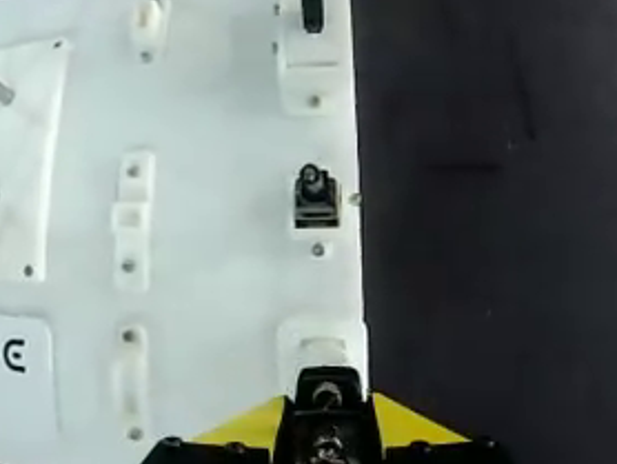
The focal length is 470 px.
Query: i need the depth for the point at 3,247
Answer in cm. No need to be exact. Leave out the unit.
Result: 18
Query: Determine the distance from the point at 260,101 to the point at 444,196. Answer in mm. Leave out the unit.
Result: 90
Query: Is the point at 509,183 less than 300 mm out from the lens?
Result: yes
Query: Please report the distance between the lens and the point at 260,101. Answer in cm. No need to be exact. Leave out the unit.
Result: 20
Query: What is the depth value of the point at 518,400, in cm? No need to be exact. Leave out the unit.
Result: 18
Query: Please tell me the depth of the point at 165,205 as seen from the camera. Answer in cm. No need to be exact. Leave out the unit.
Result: 19
